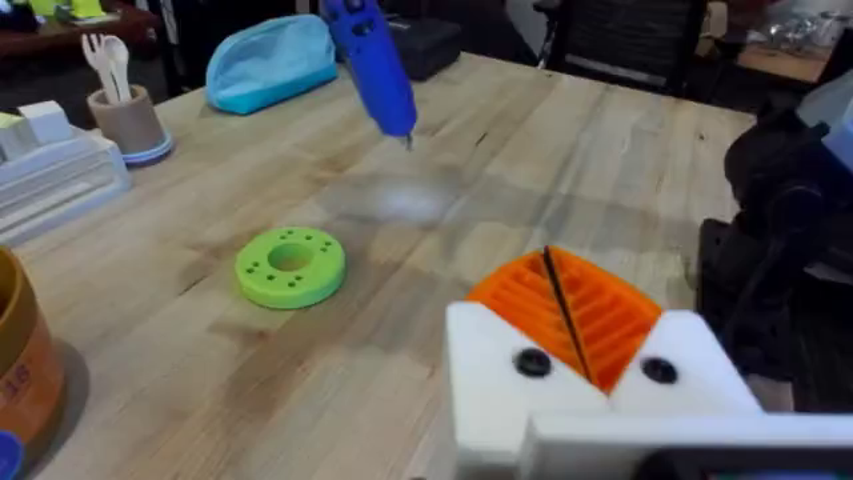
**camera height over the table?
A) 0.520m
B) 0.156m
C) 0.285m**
C

